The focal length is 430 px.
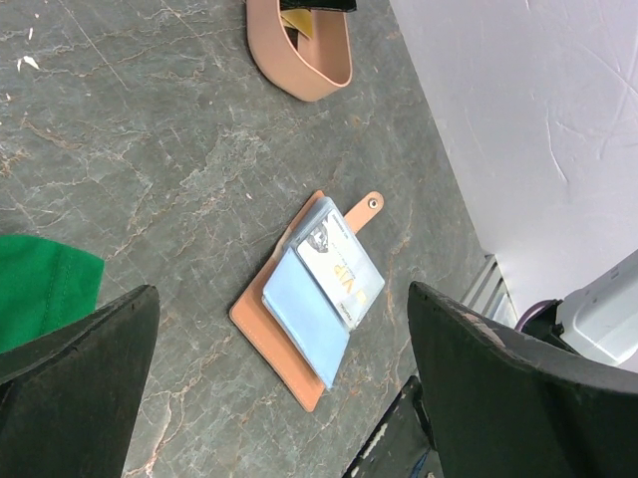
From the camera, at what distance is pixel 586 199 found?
2.166 feet

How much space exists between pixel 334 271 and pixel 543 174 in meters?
0.477

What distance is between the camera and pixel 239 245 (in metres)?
0.304

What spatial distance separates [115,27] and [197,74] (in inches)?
2.52

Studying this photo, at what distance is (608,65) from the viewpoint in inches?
23.43

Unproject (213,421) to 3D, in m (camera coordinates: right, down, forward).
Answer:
(-0.063, 0.110, 0.253)

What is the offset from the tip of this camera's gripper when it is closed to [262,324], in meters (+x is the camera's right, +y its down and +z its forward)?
(-0.026, 0.040, 0.146)

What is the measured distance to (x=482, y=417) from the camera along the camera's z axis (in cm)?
9.5

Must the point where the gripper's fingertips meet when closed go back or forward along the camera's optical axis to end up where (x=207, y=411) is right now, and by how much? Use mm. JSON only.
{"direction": "forward", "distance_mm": 103}

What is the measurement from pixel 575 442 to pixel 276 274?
0.245 meters

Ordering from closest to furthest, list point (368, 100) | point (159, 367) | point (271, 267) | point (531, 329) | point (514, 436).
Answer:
point (514, 436)
point (159, 367)
point (271, 267)
point (531, 329)
point (368, 100)

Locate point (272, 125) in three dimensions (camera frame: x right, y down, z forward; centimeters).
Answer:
(-4.0, -9.7, 36.7)

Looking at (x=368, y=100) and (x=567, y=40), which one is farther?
(x=567, y=40)

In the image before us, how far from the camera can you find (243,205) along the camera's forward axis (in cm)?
31.7

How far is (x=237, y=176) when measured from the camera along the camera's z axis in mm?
320

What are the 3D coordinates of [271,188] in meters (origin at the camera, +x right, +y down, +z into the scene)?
(-0.039, -0.041, 0.347)

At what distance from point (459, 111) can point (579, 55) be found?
16.8 centimetres

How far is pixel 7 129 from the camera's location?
0.658ft

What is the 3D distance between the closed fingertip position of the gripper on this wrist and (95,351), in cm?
6.6

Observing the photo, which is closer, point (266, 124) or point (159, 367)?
point (159, 367)

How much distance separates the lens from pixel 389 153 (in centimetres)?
53.6

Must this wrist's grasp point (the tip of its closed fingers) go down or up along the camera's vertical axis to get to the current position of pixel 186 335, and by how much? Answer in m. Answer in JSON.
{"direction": "down", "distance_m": 0.039}

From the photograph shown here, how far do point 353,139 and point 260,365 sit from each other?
277 mm

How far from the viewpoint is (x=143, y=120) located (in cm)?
26.5

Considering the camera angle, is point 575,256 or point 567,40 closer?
point 567,40

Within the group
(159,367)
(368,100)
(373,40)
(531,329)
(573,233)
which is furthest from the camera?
(573,233)

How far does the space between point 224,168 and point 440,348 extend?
0.231 metres
